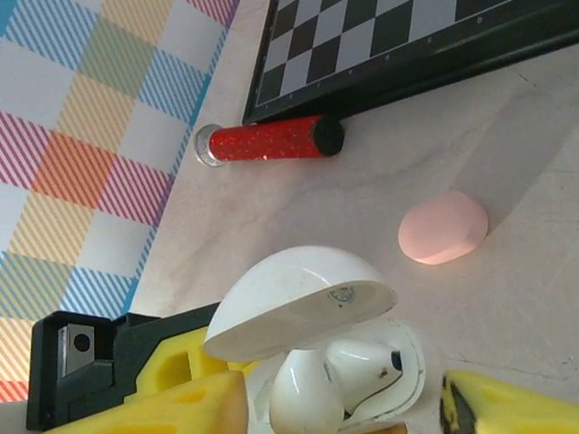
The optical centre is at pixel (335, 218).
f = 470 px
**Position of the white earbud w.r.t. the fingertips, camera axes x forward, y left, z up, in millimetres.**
(12, 4, -3)

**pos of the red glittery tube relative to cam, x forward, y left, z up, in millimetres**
(456, 61, 76)

